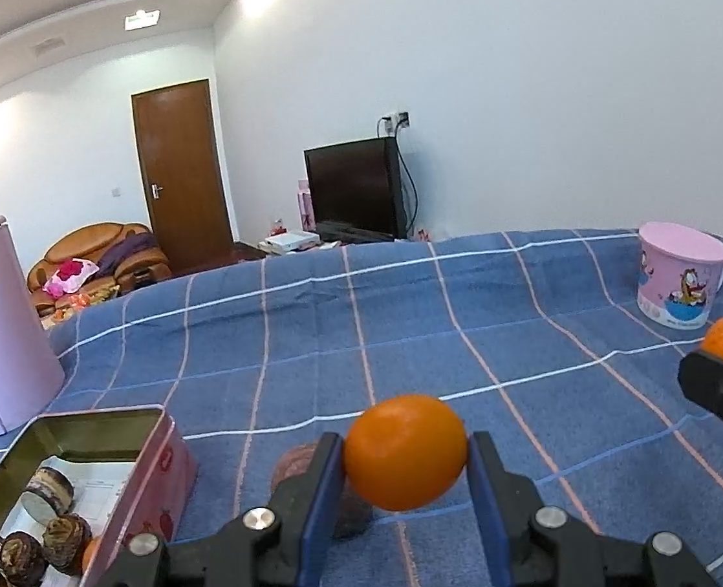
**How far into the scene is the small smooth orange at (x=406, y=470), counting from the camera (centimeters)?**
10 cm

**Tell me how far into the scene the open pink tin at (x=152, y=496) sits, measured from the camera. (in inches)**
7 in

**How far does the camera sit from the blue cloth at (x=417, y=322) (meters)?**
0.36 m

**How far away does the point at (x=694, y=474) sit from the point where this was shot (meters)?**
0.14 m

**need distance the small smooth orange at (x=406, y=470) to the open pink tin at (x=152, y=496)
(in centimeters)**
15 cm

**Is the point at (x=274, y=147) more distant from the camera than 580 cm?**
No

